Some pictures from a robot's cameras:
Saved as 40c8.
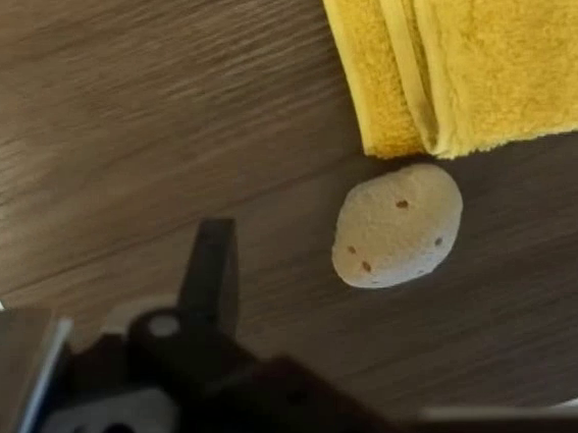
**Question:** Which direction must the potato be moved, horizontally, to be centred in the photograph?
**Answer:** left

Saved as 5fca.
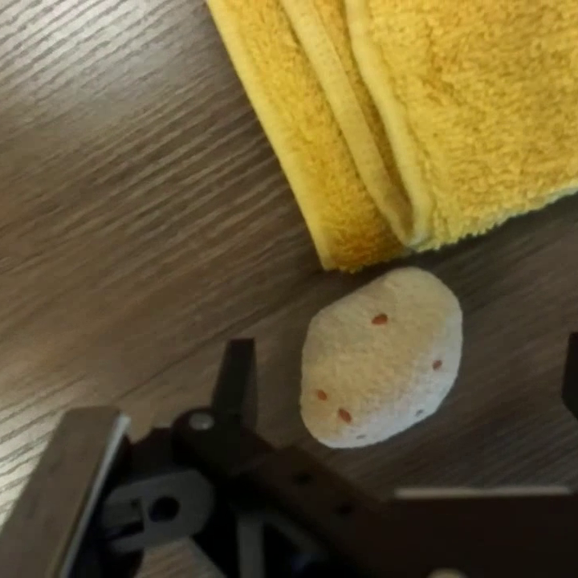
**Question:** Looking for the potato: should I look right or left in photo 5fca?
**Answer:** right

